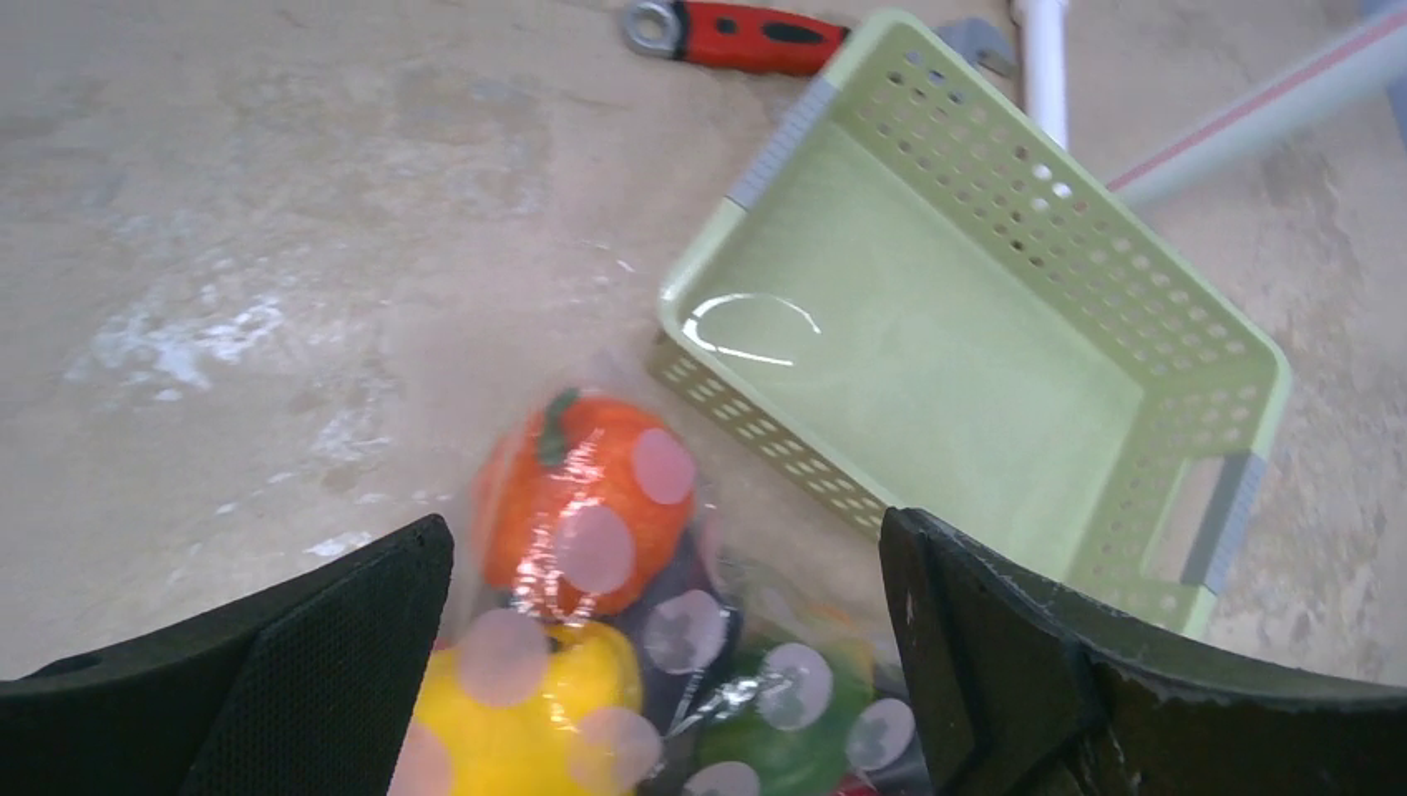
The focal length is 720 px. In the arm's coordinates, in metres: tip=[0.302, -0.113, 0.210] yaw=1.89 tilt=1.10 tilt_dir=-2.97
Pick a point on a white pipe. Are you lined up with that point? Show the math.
White pipe: pixel (1351, 70)
Where the gripper would land if lowered vertically: (616, 537)
Error right in the image ≈ 0.265 m
Error up in the image ≈ 0.179 m
Image right, in the arm's axes = (cos(yaw), sin(yaw)) = (cos(1.89), sin(1.89)) = (-0.314, 0.949)
Image up, in the arm's axes = (-sin(yaw), cos(yaw)) = (-0.949, -0.314)
Move = error right × image right + error up × image up = 0.265 × (-0.314, 0.949) + 0.179 × (-0.949, -0.314) = (-0.253, 0.195) m
New position = tip + move = (0.302, -0.113) + (-0.253, 0.195) = (0.049, 0.082) m
Length of the move = √((-0.253)² + 0.195²) = 0.319 m
Lined up (within 0.02 m)? 0.319 ≥ 0.02, so no
